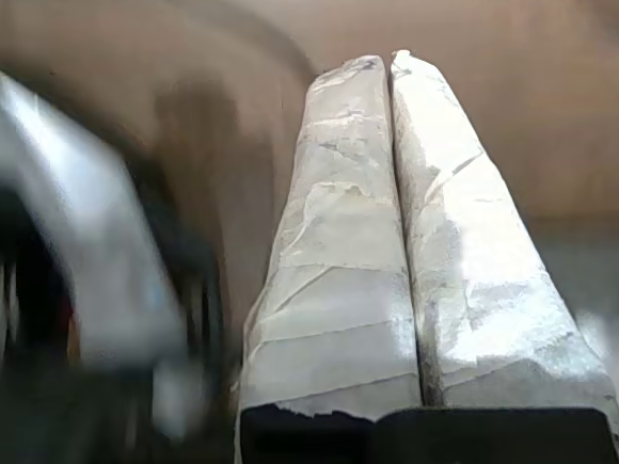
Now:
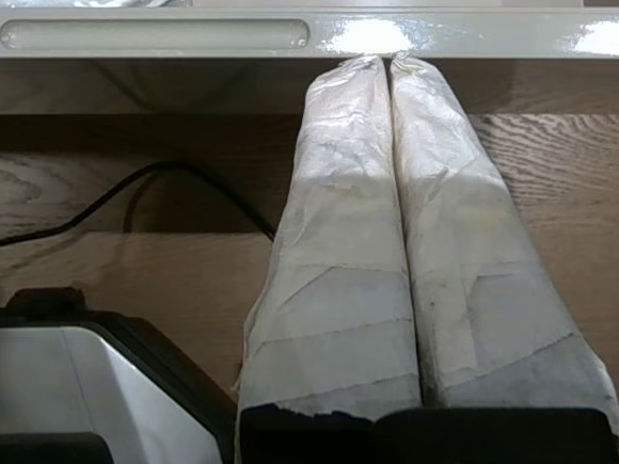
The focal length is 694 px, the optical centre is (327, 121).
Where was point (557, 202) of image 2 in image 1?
out of view
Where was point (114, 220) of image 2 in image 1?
out of view
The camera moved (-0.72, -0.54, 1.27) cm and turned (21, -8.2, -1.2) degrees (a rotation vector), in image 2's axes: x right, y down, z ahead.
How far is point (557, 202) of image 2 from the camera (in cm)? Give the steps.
In image 1: out of view, so can't triangulate
Depth by eye ~ 84.8 cm
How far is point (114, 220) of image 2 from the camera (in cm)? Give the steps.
In image 1: out of view, so can't triangulate
Depth by eye ~ 84.9 cm
